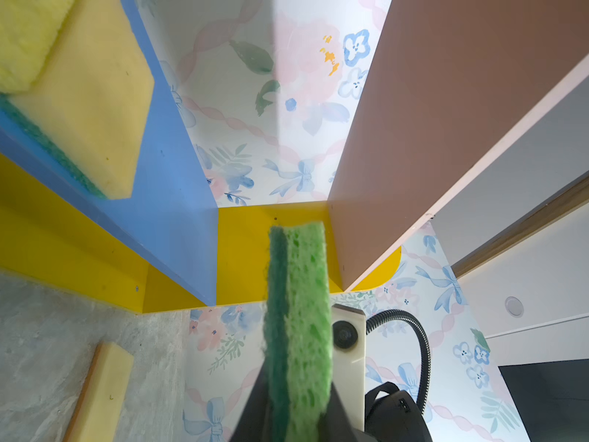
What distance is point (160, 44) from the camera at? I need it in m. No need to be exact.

0.45 m or so.

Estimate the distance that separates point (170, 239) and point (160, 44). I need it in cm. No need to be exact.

The distance is about 37 cm.

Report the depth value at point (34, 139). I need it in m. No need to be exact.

Around 0.12 m.

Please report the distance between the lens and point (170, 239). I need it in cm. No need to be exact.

Point (170, 239) sits about 28 cm away.

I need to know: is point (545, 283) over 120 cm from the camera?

yes

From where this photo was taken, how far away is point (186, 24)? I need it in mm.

It's roughly 431 mm from the lens.

